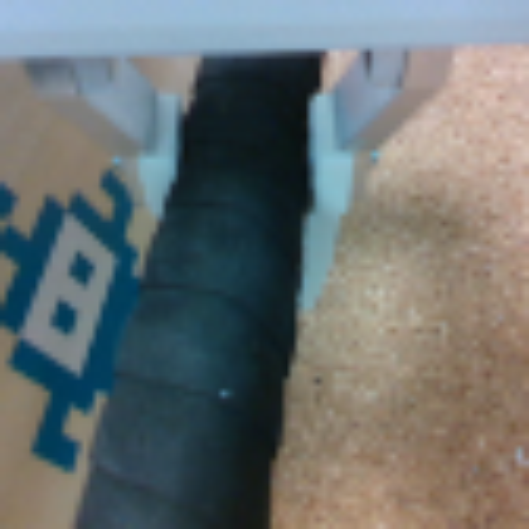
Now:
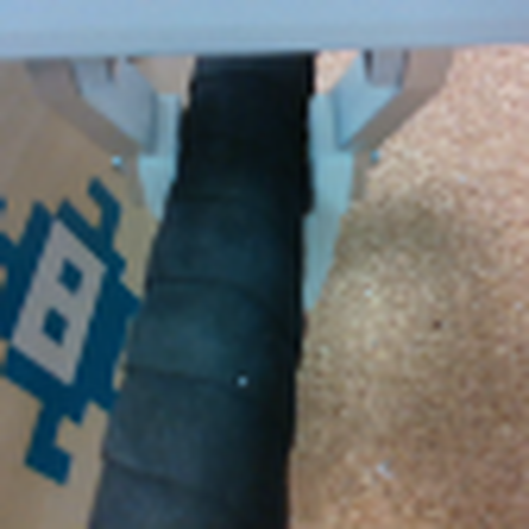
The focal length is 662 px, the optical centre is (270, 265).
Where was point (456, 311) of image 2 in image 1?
out of view
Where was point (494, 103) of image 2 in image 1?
out of view
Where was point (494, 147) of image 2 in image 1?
out of view
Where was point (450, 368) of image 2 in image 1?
out of view
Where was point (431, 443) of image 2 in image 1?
out of view
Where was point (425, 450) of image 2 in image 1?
out of view
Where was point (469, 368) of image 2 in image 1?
out of view
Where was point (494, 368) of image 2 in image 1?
out of view
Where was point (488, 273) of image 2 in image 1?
out of view
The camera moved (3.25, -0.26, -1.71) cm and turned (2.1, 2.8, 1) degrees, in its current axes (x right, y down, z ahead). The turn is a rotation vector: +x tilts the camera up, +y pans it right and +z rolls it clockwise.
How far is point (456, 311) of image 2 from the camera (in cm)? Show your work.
Match in image 1: out of view, so can't triangulate
Depth by eye ≈ 27.0 cm
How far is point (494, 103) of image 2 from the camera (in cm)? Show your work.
Match in image 1: out of view, so can't triangulate
Depth by eye ≈ 32.5 cm
